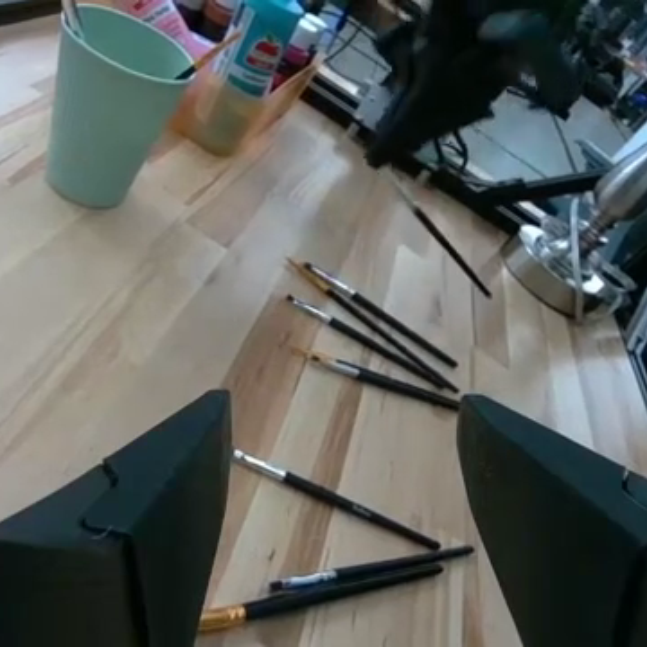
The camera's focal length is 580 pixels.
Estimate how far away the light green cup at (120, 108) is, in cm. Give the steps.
Real size ≈ 6.9 cm
Edge pixels: (55, 102), (171, 114)
Apparent size = √((171 − 55)² + (114 − 102)²) = 117 px
Depth = focal length × real size / apparent size = 580 × 6.9 / 117 = 34.2 cm
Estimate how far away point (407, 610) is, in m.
0.301
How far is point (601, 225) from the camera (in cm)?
66.2
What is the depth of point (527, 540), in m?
0.081
